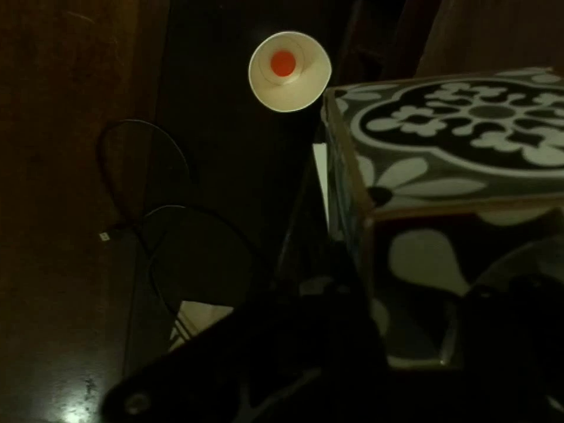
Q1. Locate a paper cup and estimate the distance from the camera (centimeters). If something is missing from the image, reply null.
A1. (305, 85), 51 cm

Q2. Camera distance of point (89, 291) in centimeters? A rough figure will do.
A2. 71

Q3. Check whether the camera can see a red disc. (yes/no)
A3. yes

